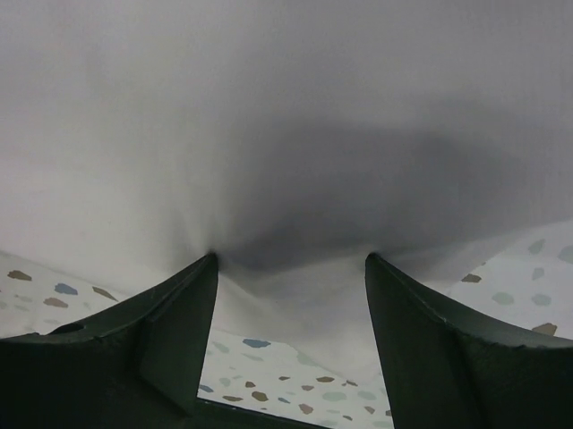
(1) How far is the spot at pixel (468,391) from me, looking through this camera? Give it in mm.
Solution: Roughly 62 mm.
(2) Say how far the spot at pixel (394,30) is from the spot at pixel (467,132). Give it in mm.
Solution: Roughly 40 mm.
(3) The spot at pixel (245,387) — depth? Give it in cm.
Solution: Roughly 29.0 cm.
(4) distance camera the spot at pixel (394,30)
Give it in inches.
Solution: Roughly 3.8 in.
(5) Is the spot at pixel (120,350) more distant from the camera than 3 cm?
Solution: Yes.
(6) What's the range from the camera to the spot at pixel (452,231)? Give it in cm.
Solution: Roughly 13.1 cm.
